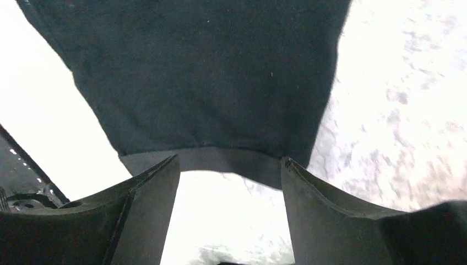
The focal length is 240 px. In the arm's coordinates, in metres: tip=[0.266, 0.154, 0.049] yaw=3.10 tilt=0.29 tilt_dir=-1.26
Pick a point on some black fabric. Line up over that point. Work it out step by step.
Black fabric: pixel (201, 74)
Where the gripper would land: (235, 128)
Error right in the picture ≈ -0.023 m
Error up in the picture ≈ 0.041 m
Picture right, in the arm's axes = (cos(yaw), sin(yaw)) = (cos(3.10), sin(3.10)) = (-0.999, 0.042)
Picture up, in the arm's axes = (-sin(yaw), cos(yaw)) = (-0.042, -0.999)
Move = error right × picture right + error up × picture up = -0.023 × (-0.999, 0.042) + 0.041 × (-0.042, -0.999) = (0.021, -0.042) m
New position = tip + move = (0.266, 0.154) + (0.021, -0.042) = (0.287, 0.112) m
Length of the move = √(0.021² + (-0.042)²) = 0.047 m
Lined up already (within 0.02 m)? 0.047 ≥ 0.02, so no
